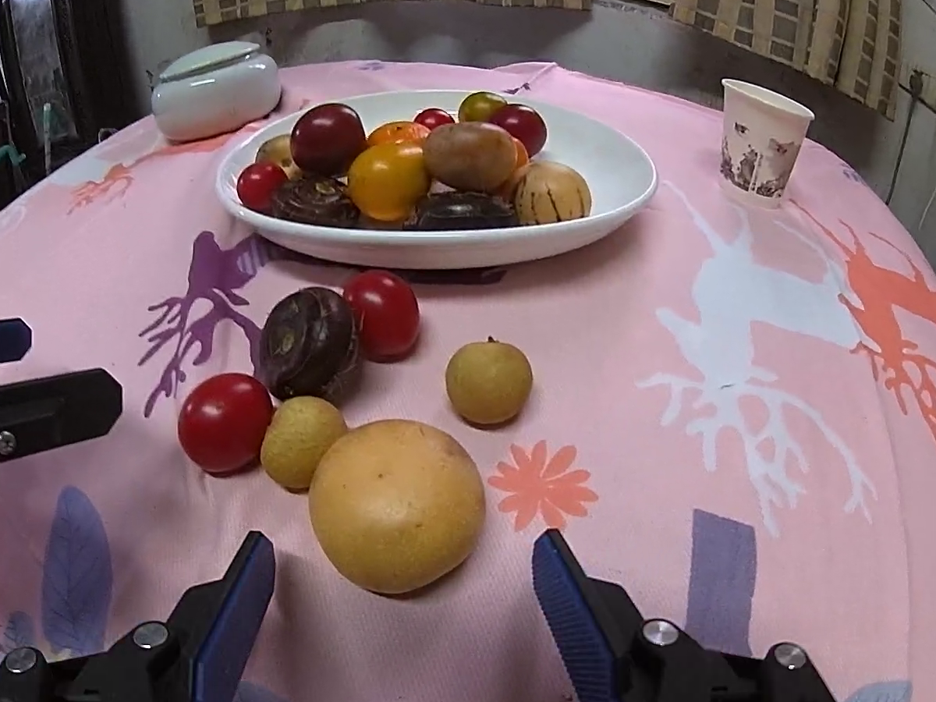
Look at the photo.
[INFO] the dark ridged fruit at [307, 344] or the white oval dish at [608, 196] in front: dark ridged fruit
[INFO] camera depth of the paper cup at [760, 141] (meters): 0.215
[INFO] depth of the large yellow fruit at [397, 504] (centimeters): 10.8
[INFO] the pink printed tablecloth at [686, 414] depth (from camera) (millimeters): 151
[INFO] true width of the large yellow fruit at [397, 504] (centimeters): 4.4
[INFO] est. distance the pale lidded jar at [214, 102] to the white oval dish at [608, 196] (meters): 0.363
